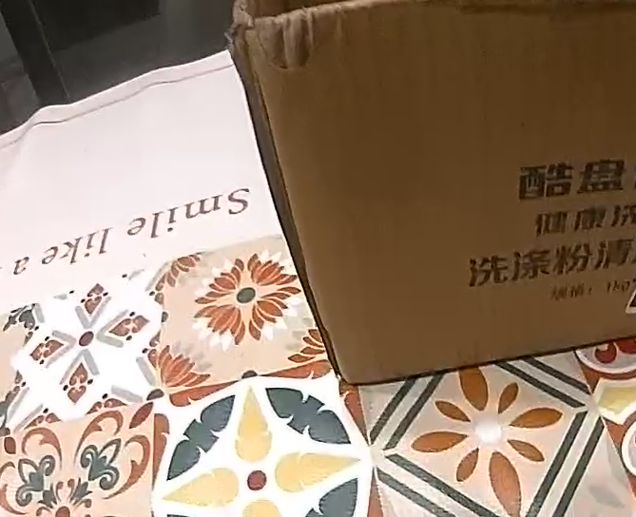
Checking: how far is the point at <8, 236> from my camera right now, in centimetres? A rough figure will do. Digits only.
39
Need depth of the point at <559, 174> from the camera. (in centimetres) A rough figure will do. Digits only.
16
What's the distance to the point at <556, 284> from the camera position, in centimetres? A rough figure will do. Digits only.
19
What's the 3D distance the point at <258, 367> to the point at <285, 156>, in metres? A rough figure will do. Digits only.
0.12
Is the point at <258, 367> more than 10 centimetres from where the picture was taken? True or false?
true
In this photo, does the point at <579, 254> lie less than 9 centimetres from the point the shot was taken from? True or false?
false
